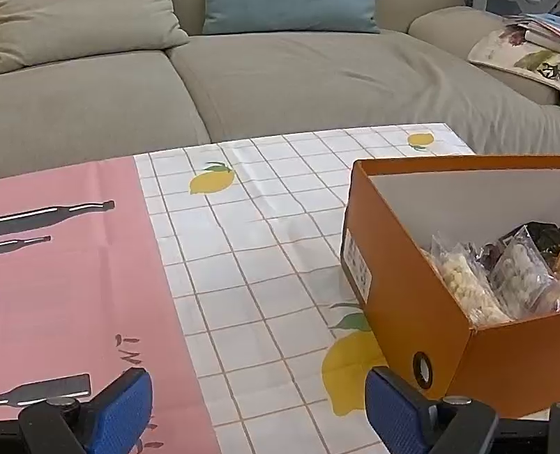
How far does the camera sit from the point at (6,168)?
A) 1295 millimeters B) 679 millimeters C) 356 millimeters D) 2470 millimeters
B) 679 millimeters

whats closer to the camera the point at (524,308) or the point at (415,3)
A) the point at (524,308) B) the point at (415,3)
A) the point at (524,308)

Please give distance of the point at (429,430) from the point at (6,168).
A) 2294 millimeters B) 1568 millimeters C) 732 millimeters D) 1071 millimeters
C) 732 millimeters

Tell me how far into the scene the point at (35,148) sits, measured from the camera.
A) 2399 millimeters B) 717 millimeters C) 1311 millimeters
B) 717 millimeters

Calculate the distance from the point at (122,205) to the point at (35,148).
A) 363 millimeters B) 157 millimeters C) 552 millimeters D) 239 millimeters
D) 239 millimeters

